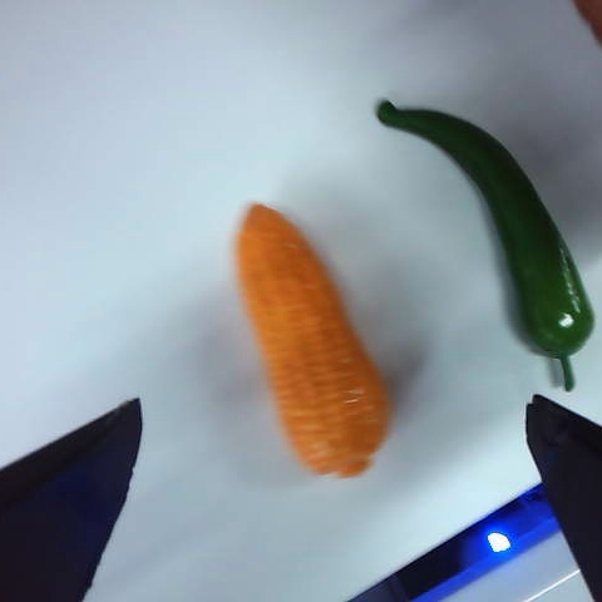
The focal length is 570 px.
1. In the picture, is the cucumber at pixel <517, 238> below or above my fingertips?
above
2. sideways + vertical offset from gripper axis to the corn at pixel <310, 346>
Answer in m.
0.012 metres left, then 0.037 metres down
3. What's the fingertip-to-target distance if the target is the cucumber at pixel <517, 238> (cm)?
around 17.7 centimetres
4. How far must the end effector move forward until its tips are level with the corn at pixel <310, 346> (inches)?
around 4.6 inches
